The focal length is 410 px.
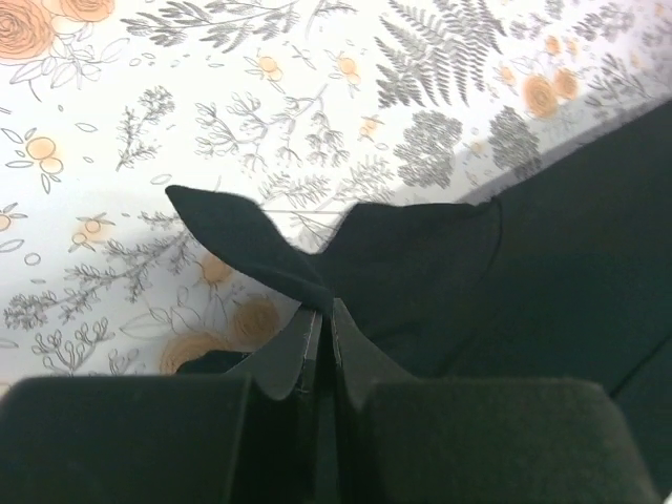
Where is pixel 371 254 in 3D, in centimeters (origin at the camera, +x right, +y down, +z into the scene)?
(2.8, -0.1, 26.7)

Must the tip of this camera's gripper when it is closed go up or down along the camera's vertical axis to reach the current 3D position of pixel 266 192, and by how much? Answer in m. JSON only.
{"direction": "up", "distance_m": 0.057}

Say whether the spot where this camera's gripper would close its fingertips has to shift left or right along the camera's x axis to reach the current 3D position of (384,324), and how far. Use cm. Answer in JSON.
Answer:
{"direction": "right", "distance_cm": 3.7}

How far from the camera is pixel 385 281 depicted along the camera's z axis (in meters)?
0.261

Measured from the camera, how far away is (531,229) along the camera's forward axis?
300 mm

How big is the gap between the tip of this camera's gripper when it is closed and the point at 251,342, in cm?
11.0

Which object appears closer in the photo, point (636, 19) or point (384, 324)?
point (384, 324)

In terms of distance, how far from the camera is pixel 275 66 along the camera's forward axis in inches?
10.43

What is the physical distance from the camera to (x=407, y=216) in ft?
0.942

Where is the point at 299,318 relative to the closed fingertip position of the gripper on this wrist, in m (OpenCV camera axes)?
(-0.007, 0.000, -0.032)

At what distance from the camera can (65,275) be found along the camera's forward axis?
0.209m

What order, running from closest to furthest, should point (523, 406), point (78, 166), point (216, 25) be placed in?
point (523, 406) < point (78, 166) < point (216, 25)

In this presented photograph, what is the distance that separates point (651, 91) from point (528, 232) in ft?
0.958

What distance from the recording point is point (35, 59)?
0.693 ft

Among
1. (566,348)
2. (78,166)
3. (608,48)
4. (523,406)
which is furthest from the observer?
(608,48)

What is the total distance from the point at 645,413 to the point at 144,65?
42.8 centimetres

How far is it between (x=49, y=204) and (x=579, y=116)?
1.417 ft

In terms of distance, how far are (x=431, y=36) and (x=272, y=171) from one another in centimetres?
17.7

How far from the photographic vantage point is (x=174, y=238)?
23.2 centimetres

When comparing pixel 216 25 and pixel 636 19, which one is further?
pixel 636 19

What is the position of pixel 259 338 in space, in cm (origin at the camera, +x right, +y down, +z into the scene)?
(-4.1, 4.9, 24.6)

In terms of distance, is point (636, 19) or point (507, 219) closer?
point (507, 219)

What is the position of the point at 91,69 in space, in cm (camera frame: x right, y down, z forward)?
(-12.8, -10.1, 22.2)

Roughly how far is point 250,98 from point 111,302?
0.146 meters

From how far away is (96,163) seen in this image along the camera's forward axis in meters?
0.219

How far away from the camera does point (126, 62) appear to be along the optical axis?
0.751ft

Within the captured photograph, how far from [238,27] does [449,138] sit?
0.171 m
